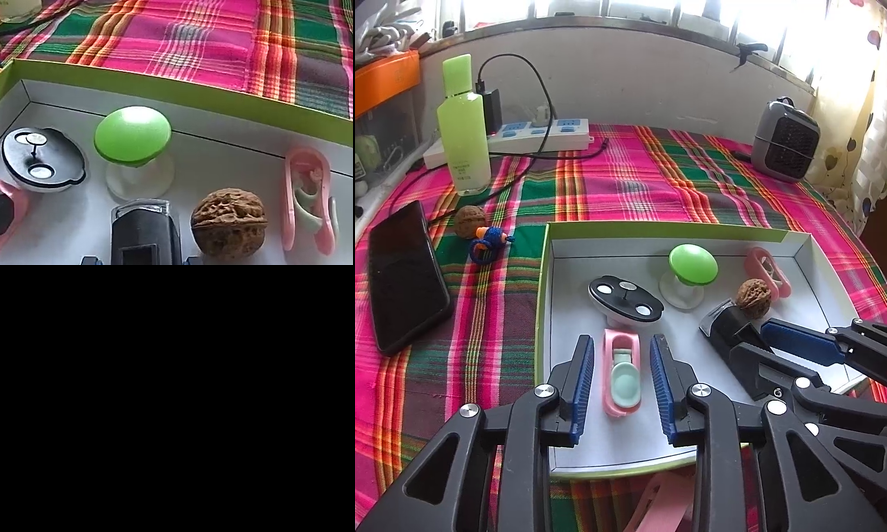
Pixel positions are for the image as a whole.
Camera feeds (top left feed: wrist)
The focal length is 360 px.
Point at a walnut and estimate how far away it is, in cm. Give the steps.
Position in the image: (230, 228)
Edges: (192, 234), (266, 215)
Apparent size = √((266 − 192)² + (234 − 215)²) = 76 px
Physical size ≈ 3.0 cm
Distance from the camera = focal length × physical size / apparent size = 360 × 3.0 / 76 = 14.2 cm
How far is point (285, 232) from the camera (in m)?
0.134
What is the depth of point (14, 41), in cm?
28.5
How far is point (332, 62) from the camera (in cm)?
21.7
